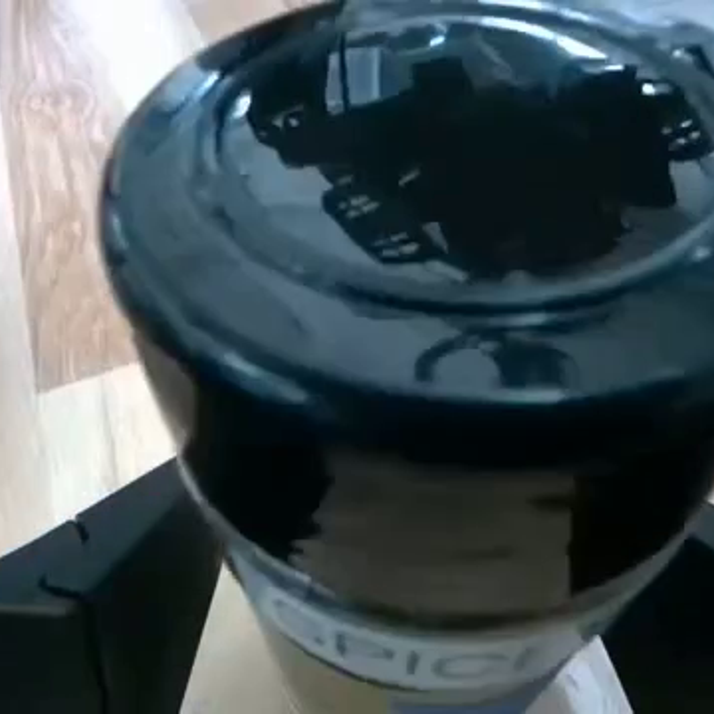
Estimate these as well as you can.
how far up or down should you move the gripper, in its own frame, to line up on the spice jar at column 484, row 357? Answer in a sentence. In the end effector frame, the vertical misalignment between the approach axis and the spice jar at column 484, row 357 is 40mm up.
